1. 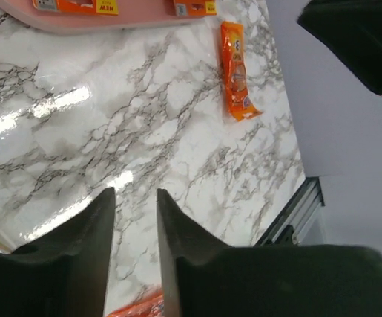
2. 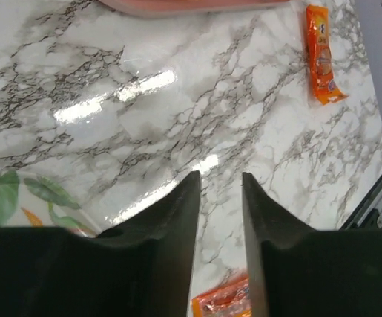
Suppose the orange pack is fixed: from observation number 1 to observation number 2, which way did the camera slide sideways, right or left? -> left
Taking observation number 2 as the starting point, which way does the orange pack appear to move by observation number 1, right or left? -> left
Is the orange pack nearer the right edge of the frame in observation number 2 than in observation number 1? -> yes
